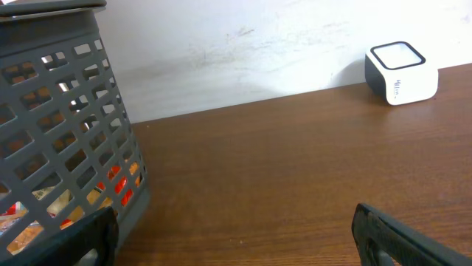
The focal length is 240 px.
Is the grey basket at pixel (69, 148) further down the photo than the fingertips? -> No.
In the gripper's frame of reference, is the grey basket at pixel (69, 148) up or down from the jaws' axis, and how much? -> 5.1 centimetres down.
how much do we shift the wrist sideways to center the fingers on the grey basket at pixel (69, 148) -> 17.5 centimetres left.
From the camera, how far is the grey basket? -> 24.9 centimetres.
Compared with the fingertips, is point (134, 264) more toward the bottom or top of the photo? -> Bottom.
